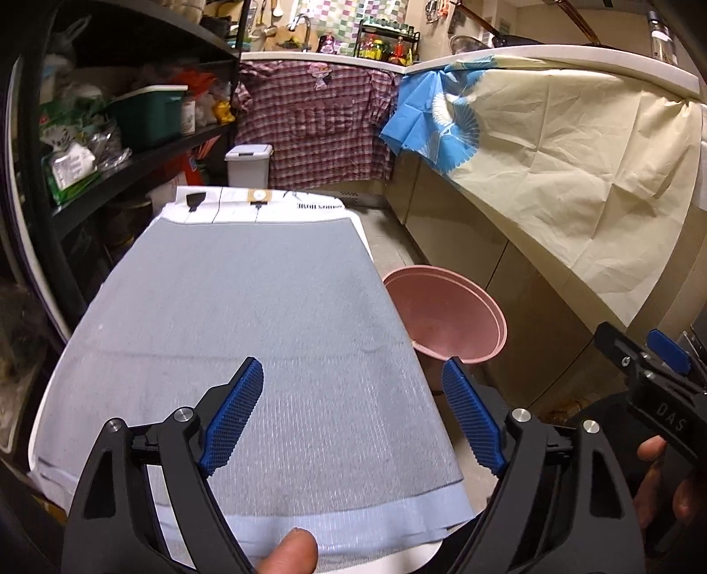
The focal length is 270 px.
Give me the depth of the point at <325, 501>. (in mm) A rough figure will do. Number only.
172
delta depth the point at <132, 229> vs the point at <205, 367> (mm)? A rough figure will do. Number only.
294
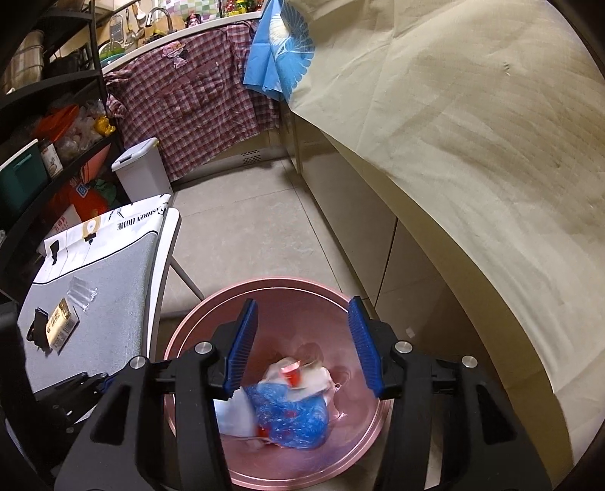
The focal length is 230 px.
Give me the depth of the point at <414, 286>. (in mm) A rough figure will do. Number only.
269
